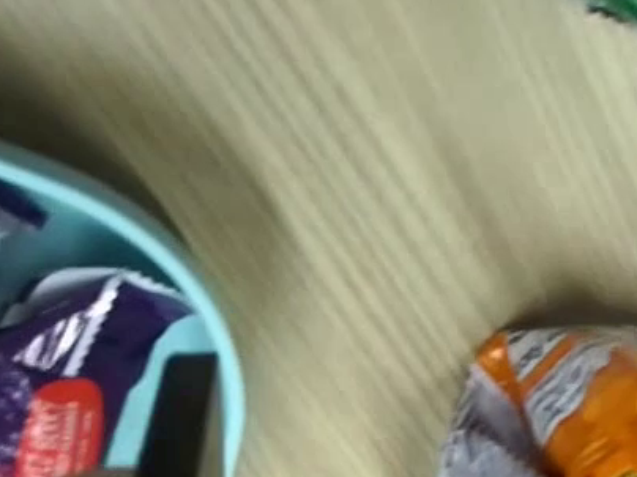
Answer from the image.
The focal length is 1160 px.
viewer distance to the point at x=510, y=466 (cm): 26.6
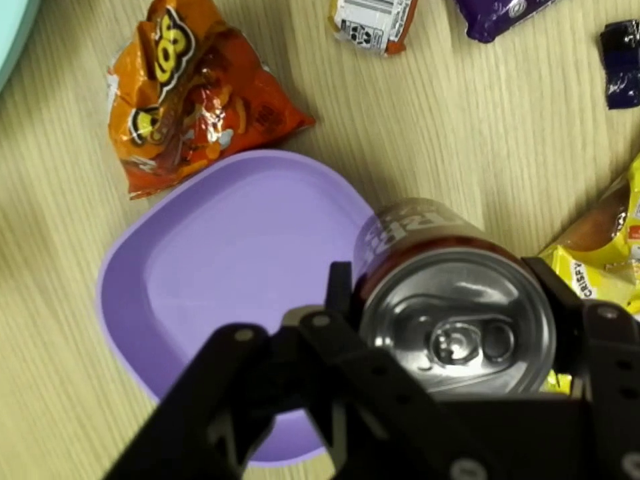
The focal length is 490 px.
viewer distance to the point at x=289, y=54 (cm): 27.7
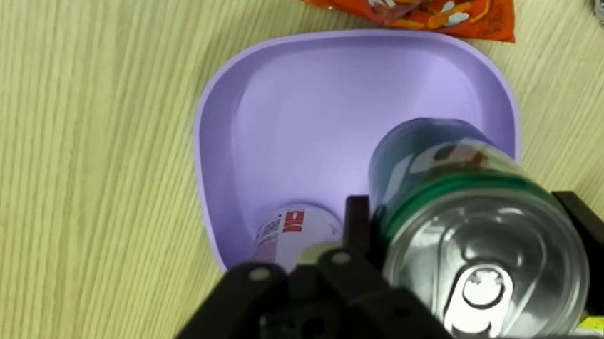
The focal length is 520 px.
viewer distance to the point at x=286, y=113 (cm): 31.5
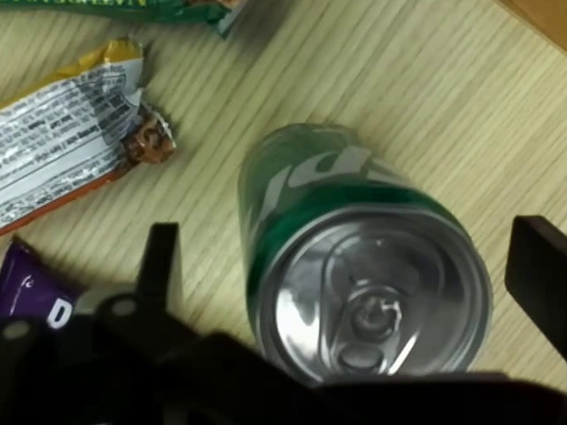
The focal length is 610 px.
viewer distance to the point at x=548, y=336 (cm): 14.9
